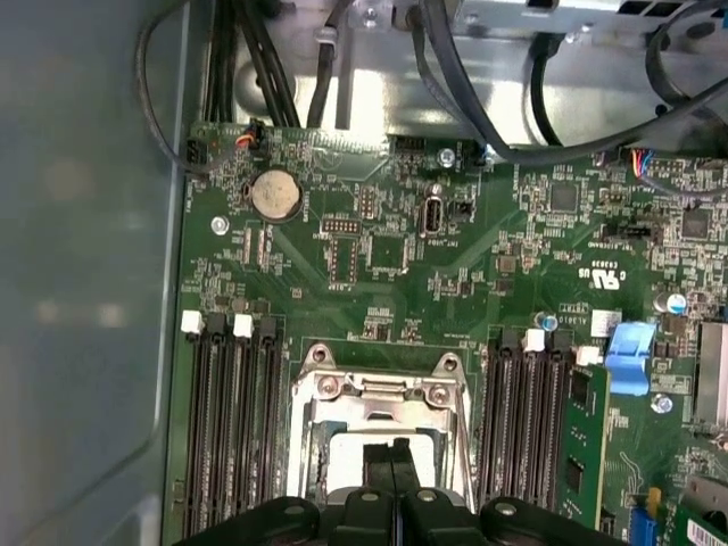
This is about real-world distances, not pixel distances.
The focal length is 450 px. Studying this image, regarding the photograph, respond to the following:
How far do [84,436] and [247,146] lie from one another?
11.9 cm

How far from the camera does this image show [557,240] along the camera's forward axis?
0.633 ft

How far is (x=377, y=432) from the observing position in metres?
0.181

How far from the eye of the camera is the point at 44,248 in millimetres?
116

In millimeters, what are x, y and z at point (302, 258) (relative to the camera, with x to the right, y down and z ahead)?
(-25, -8, 193)

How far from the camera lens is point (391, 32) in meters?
0.206

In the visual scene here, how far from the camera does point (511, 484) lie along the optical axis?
7.47 inches

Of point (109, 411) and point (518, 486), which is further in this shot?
point (518, 486)

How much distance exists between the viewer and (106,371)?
148mm

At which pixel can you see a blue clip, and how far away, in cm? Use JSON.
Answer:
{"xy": [634, 356], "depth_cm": 18.9}

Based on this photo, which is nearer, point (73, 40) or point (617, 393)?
point (73, 40)

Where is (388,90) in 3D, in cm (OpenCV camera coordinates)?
(1.2, -8.6, 20.7)

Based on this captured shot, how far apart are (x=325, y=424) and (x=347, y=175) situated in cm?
10.5

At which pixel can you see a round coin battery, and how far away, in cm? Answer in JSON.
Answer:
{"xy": [275, 197], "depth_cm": 18.7}

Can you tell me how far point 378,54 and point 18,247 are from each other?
0.165m

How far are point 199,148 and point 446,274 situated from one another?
115 mm

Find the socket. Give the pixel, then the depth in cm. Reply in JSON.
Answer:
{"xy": [344, 460], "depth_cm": 18.2}

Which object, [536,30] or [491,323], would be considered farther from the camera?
[491,323]

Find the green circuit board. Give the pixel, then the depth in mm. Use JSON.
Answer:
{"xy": [375, 256], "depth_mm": 193}

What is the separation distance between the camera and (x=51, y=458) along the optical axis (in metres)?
0.122

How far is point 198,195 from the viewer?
7.60 inches
